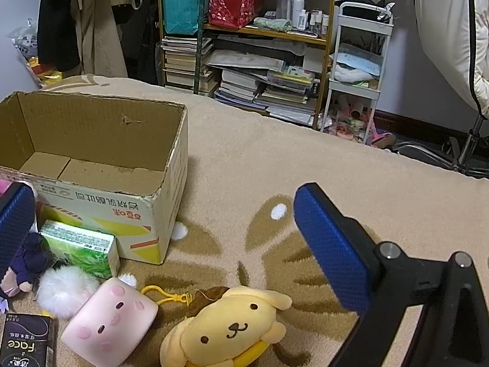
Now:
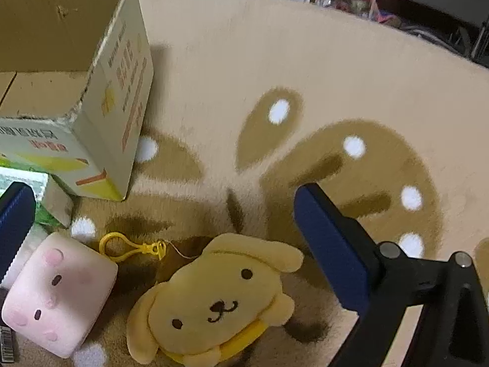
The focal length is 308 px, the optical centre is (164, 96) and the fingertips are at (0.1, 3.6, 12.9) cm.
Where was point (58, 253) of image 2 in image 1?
[120, 288]
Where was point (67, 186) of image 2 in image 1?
[121, 249]
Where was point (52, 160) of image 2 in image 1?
[121, 226]
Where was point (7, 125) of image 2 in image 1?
[102, 196]
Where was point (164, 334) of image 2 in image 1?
[193, 349]
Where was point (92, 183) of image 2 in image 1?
[144, 246]
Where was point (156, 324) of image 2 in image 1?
[187, 342]
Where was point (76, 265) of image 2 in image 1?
[134, 298]
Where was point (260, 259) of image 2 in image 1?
[263, 299]
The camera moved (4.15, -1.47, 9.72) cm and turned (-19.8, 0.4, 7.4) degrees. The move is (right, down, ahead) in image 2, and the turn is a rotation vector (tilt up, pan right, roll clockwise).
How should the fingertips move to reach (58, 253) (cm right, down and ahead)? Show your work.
Same point in image 1: (120, 288)
Lens distortion: too large to triangulate
Depth by eye ≈ 15.9 cm
Right of the camera ≈ -6.4 cm
Down from the camera ≈ 9.4 cm
Offset = (right, down, depth) - fingertips = (-6.4, 9.4, 15.9) - (0.1, 3.6, 12.9) = (-6.5, 5.8, 3.0) cm
Between the fingers? no
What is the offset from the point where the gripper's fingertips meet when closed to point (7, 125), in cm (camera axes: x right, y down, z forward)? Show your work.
Same point in image 1: (102, 196)
Lens distortion: too large to triangulate
Depth by eye ≈ 15.5 cm
Right of the camera ≈ -8.7 cm
Down from the camera ≈ 1.6 cm
Offset = (right, down, depth) - fingertips = (-8.7, 1.6, 15.5) - (0.1, 3.6, 12.9) = (-8.8, -2.0, 2.6) cm
Between the fingers? no
